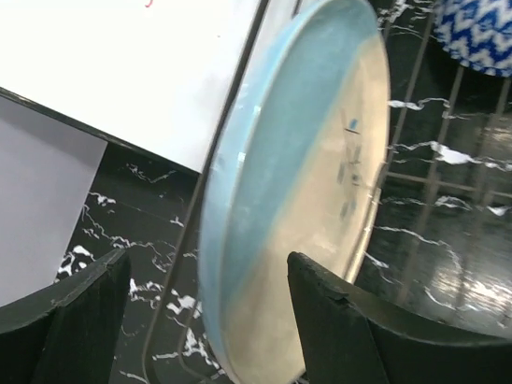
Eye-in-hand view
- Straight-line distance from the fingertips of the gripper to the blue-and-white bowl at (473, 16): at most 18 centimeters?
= no
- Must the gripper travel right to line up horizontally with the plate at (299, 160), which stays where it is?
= yes
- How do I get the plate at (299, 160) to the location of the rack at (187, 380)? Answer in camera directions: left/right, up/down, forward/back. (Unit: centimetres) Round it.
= left by 6, down by 18, forward by 16
